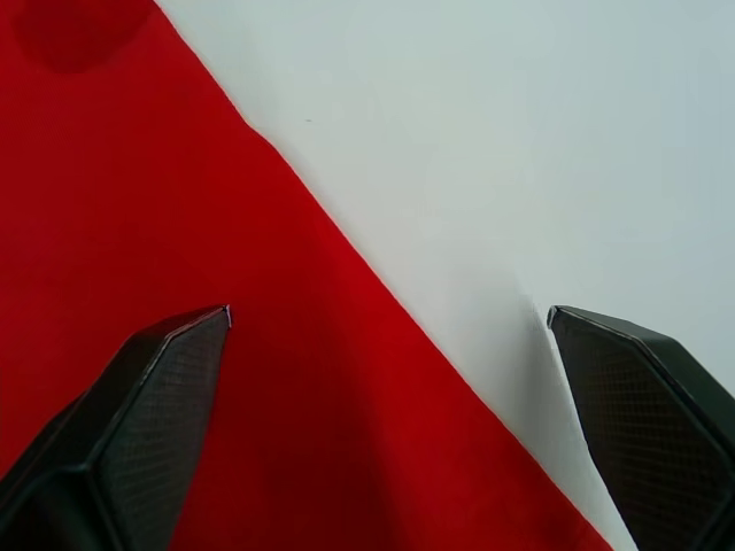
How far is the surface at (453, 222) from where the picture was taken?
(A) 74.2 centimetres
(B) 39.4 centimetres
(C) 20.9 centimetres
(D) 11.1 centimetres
(D) 11.1 centimetres
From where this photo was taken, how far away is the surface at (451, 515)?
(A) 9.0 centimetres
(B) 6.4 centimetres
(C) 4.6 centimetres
(A) 9.0 centimetres
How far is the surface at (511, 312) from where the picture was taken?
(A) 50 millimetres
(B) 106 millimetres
(B) 106 millimetres
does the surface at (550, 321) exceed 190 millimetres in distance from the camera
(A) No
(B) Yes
(A) No
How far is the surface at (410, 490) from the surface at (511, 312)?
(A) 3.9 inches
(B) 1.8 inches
(B) 1.8 inches
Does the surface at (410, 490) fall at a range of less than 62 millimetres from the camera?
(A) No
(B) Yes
(A) No
